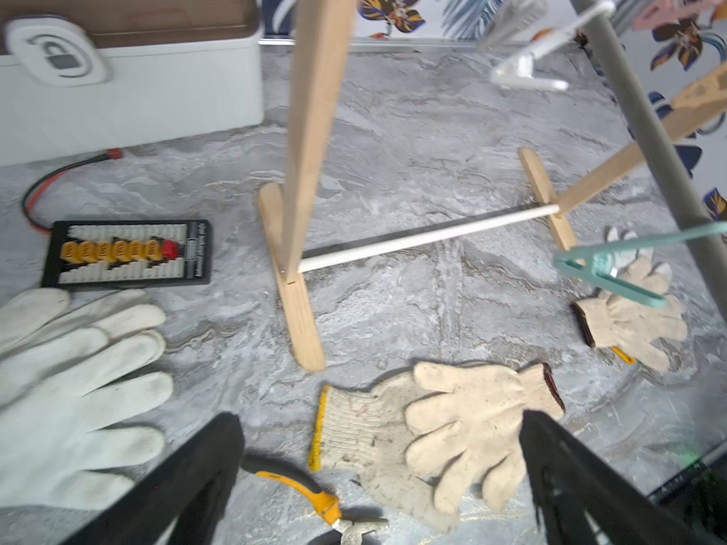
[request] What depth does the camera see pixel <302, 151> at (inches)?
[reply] Its depth is about 6 in.
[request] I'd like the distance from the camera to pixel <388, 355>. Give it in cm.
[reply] Roughly 37 cm from the viewpoint.
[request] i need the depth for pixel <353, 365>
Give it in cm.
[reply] I'd say 36 cm.
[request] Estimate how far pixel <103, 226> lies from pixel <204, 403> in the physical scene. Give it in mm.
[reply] It's about 204 mm.
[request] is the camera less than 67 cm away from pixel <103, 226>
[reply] yes
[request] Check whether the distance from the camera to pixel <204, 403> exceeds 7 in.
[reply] yes
